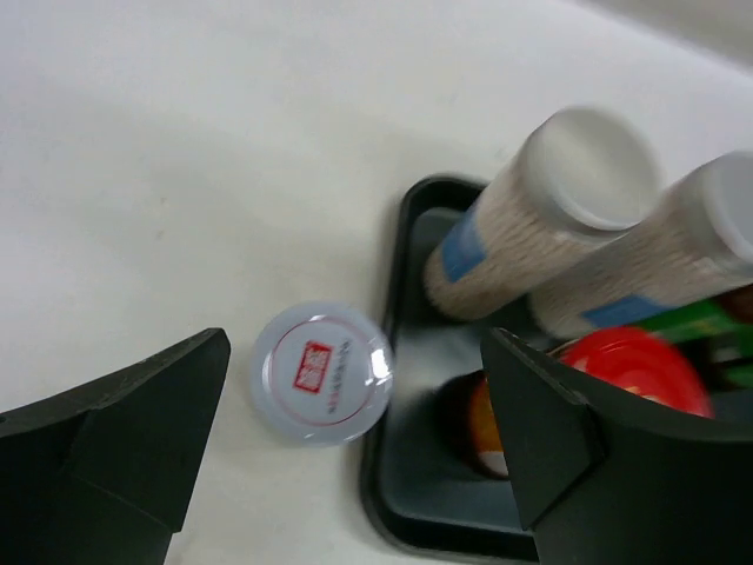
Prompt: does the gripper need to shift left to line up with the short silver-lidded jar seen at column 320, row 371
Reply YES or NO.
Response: YES

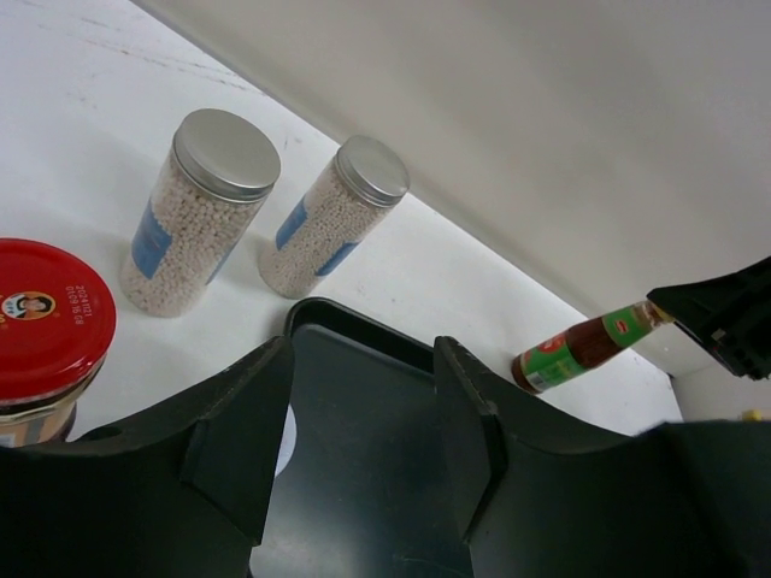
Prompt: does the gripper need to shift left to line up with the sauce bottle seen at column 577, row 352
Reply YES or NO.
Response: NO

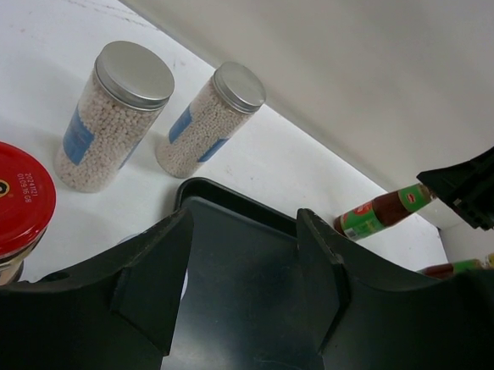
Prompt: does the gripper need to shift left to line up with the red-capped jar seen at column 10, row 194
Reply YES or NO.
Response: YES

